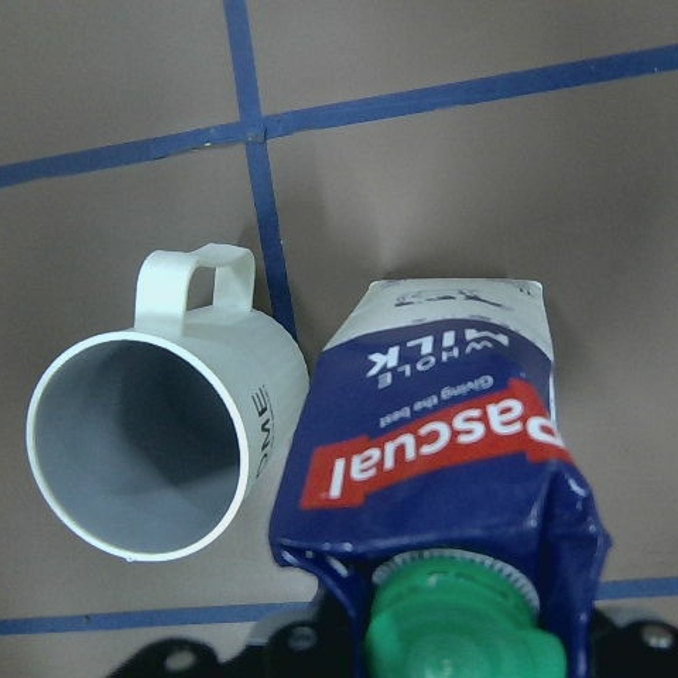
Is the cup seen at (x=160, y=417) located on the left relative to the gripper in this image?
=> Yes
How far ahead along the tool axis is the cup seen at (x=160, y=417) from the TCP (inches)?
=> 5.7 inches
